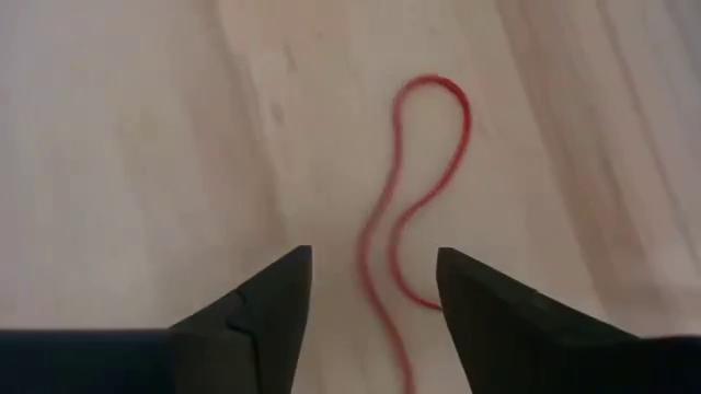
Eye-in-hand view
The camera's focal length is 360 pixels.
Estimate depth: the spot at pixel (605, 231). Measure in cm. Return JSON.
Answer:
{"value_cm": 14.2}
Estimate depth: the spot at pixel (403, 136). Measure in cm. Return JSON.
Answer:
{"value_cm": 13.6}
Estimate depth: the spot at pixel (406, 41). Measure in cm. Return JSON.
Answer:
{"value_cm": 14.2}
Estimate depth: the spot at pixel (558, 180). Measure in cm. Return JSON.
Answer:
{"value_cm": 14.3}
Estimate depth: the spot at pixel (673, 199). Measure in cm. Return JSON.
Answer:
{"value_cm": 14.9}
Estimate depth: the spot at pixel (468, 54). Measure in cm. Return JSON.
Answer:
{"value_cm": 14.5}
